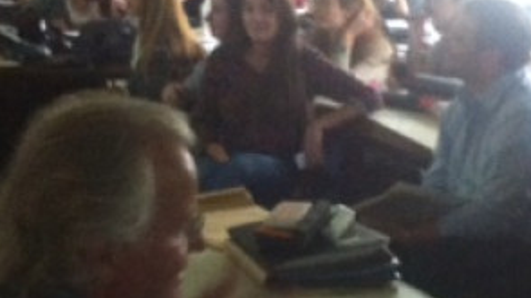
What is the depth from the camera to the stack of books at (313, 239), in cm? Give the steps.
Edge pixels: (228, 244), (389, 244)
True size parallel to the image plane ≈ 34.7 cm
Apparent size = 389 - 228 = 161 px
Focal length ≈ 1440 px
Depth = focal length * true size / apparent size = 1440 * 34.7 / 161 = 310.4 cm
